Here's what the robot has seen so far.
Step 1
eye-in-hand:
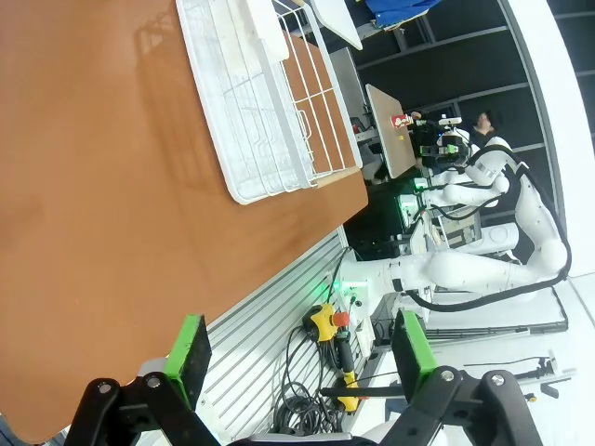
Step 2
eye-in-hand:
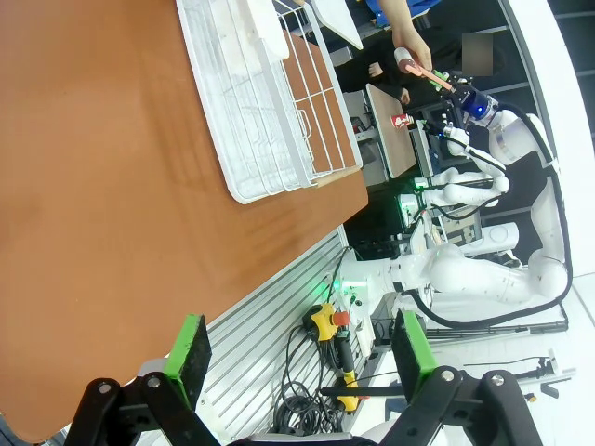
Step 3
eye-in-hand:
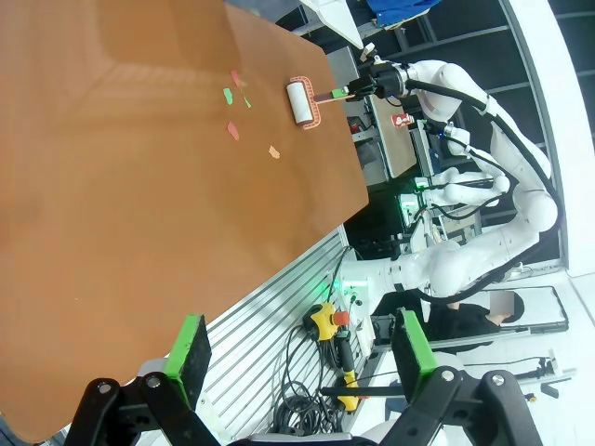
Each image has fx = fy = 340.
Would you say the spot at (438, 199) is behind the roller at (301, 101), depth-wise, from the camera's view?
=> yep
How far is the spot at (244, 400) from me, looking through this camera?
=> 59.3 centimetres
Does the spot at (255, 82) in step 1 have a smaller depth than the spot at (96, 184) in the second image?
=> nope
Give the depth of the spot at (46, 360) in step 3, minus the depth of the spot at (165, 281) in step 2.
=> -15.9 centimetres
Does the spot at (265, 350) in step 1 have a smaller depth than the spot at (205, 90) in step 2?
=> nope
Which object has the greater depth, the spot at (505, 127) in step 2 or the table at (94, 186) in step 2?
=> the spot at (505, 127) in step 2
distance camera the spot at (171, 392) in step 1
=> 9.8 centimetres
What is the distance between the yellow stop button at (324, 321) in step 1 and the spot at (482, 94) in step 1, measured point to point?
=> 314.8 centimetres
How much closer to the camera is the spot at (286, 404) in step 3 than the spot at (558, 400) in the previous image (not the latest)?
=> 84.0 centimetres
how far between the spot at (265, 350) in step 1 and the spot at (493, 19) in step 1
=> 361.2 centimetres
